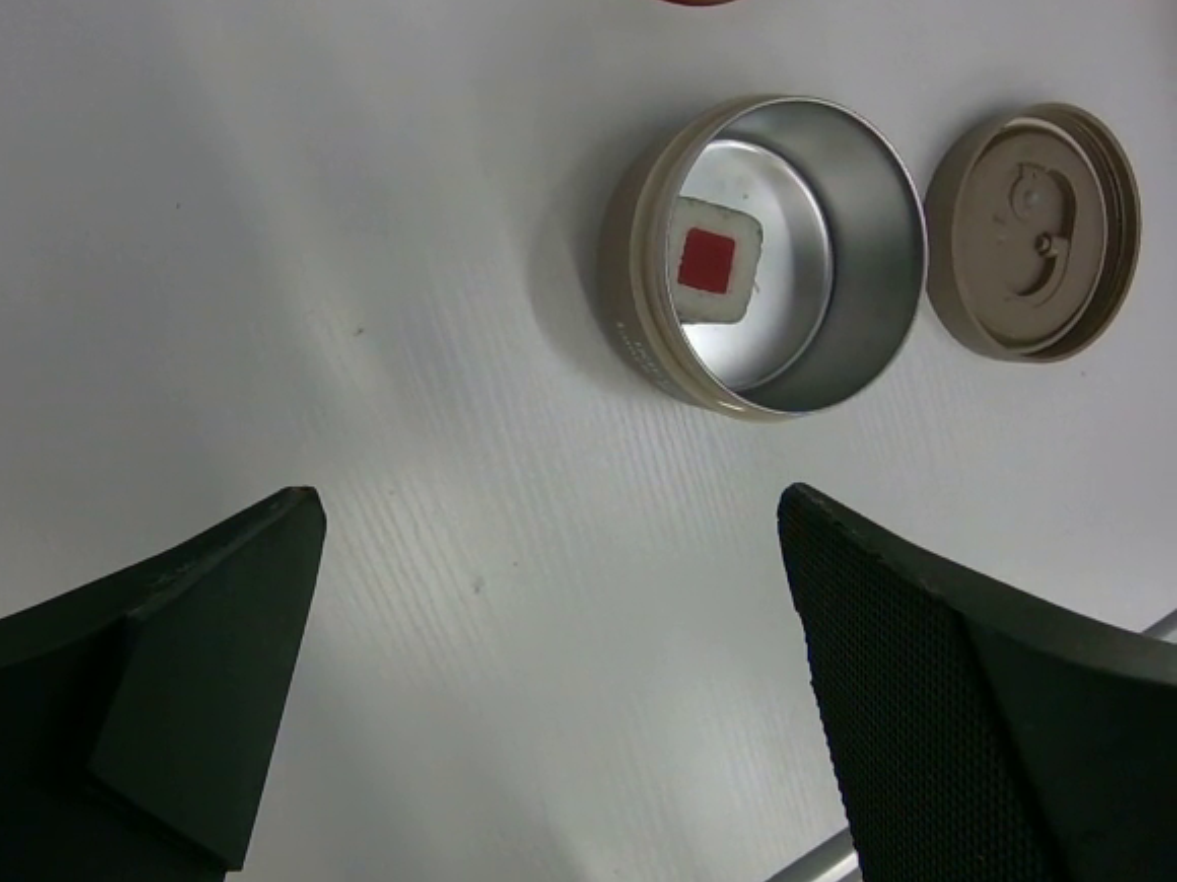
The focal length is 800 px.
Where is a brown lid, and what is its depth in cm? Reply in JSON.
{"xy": [1035, 201], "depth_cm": 36.5}
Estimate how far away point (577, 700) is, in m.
0.318
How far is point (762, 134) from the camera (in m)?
0.307
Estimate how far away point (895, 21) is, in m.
0.336
